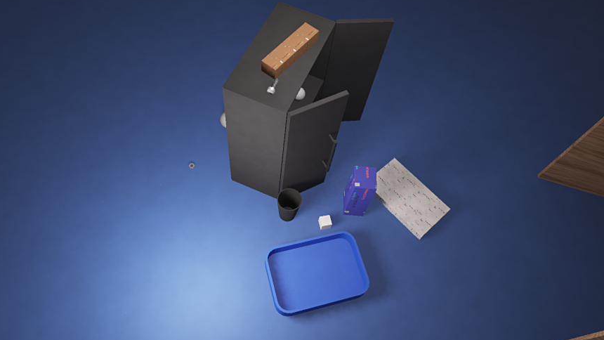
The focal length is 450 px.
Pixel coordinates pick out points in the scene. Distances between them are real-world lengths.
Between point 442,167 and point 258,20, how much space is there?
95.3 centimetres

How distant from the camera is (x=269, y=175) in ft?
4.534

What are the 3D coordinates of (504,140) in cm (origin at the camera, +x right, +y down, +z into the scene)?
(75.8, -11.2, 170.3)

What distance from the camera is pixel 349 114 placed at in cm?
164.2

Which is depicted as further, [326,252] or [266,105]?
[326,252]

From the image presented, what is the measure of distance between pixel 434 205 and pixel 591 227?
55.8cm

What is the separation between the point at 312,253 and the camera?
1.418 m

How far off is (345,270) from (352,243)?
85 millimetres

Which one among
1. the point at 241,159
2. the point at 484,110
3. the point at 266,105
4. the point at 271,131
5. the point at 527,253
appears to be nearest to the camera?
the point at 266,105

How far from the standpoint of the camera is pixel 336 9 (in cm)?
196.1

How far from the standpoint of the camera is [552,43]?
197.8 cm

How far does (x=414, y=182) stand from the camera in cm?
154.5

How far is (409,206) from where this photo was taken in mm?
1499

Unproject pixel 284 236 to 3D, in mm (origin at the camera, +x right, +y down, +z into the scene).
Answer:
(-57, 210, 1441)

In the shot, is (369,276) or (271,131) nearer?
(271,131)

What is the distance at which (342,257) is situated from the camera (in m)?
1.421

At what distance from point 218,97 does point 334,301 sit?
847 mm
